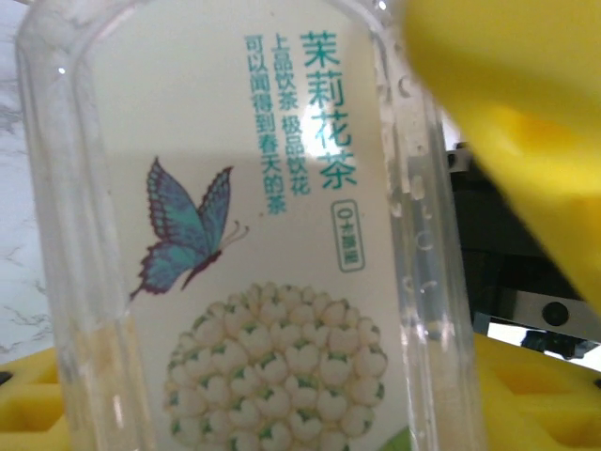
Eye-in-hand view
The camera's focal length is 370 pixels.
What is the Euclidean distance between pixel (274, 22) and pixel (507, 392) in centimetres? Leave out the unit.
7.0
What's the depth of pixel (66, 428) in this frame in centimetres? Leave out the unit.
5.4
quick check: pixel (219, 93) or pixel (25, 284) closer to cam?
pixel (219, 93)
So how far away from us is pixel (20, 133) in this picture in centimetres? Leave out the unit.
31.5
